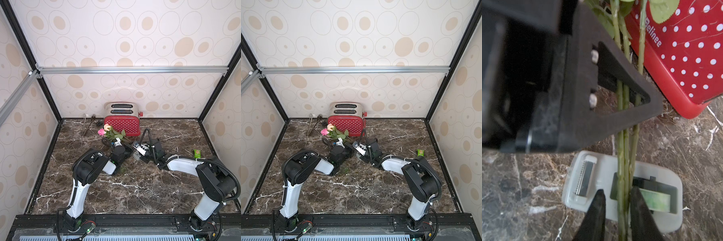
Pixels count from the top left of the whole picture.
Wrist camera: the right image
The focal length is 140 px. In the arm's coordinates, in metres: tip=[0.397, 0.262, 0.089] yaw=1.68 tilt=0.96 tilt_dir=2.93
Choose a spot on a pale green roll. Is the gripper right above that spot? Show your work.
Pale green roll: at (656, 200)
Going straight down, the gripper lands at: (618, 195)
Error right in the image ≈ 0.043 m
Error up in the image ≈ -0.006 m
Image right, in the arm's axes = (cos(yaw), sin(yaw)) = (cos(1.68), sin(1.68)) = (-0.109, 0.994)
Image up, in the arm's axes = (-sin(yaw), cos(yaw)) = (-0.994, -0.109)
Move = error right · image right + error up · image up = 0.043 · (-0.109, 0.994) + (-0.006) · (-0.994, -0.109) = (0.001, 0.043) m
New position = tip + move = (0.397, 0.262) + (0.001, 0.043) = (0.398, 0.305) m
Length of the move = √(0.001² + 0.043²) = 0.043 m
Lined up (within 0.02 m)? 0.043 ≥ 0.02, so no
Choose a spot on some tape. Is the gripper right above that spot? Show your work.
Tape: at (667, 177)
Going straight down, the gripper lands at: (618, 195)
Error right in the image ≈ 0.066 m
Error up in the image ≈ 0.012 m
Image right, in the arm's axes = (cos(yaw), sin(yaw)) = (cos(1.68), sin(1.68)) = (-0.109, 0.994)
Image up, in the arm's axes = (-sin(yaw), cos(yaw)) = (-0.994, -0.109)
Move = error right · image right + error up · image up = 0.066 · (-0.109, 0.994) + 0.012 · (-0.994, -0.109) = (-0.019, 0.064) m
New position = tip + move = (0.397, 0.262) + (-0.019, 0.064) = (0.378, 0.326) m
Length of the move = √((-0.019)² + 0.064²) = 0.067 m
Lined up (within 0.02 m)? 0.067 ≥ 0.02, so no
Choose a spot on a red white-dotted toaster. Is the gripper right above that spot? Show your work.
Red white-dotted toaster: at (721, 45)
Going straight down, the gripper lands at: (618, 195)
Error right in the image ≈ 0.108 m
Error up in the image ≈ 0.139 m
Image right, in the arm's axes = (cos(yaw), sin(yaw)) = (cos(1.68), sin(1.68)) = (-0.109, 0.994)
Image up, in the arm's axes = (-sin(yaw), cos(yaw)) = (-0.994, -0.109)
Move = error right · image right + error up · image up = 0.108 · (-0.109, 0.994) + 0.139 · (-0.994, -0.109) = (-0.150, 0.092) m
New position = tip + move = (0.397, 0.262) + (-0.150, 0.092) = (0.247, 0.354) m
Length of the move = √((-0.150)² + 0.092²) = 0.176 m
Lined up (within 0.02 m)? 0.176 ≥ 0.02, so no
